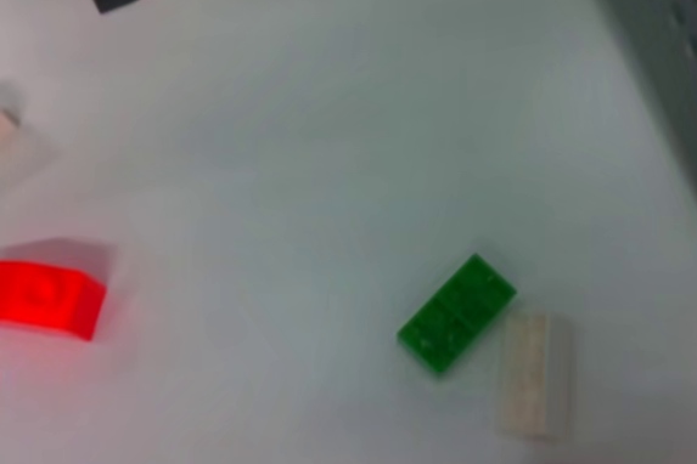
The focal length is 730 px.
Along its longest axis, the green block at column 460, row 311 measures 0.032 m.
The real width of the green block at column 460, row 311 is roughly 0.016 m.
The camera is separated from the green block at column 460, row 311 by 0.201 m.
